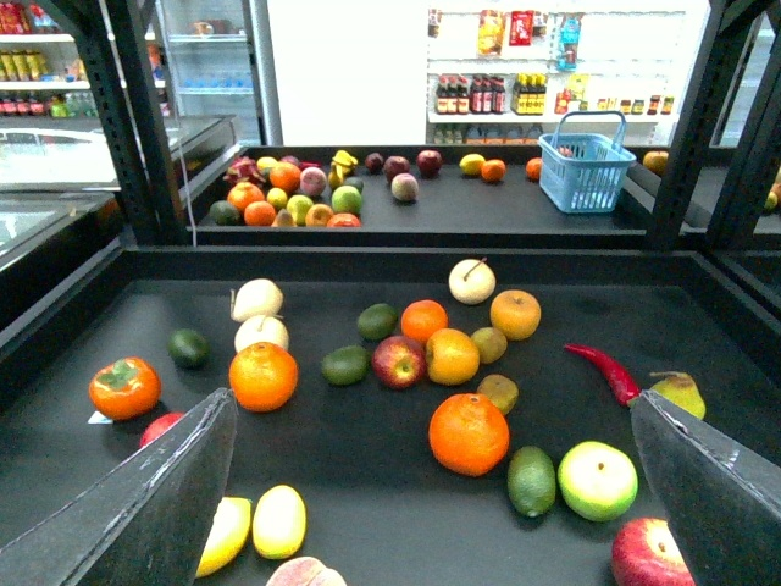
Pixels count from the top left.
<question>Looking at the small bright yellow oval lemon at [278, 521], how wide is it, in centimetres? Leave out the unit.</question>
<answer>5.5</answer>
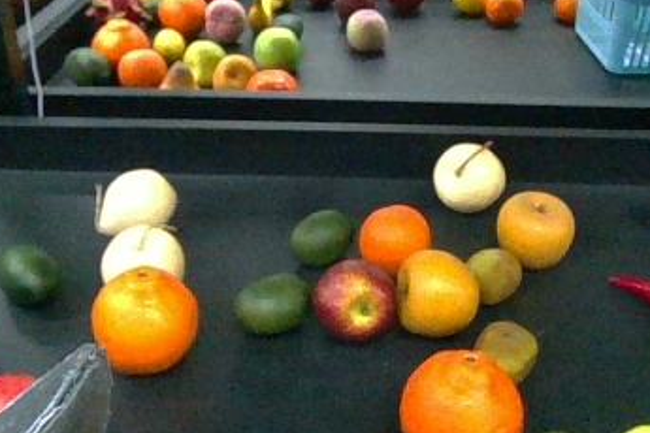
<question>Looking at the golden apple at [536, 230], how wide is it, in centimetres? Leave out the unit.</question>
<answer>8.8</answer>
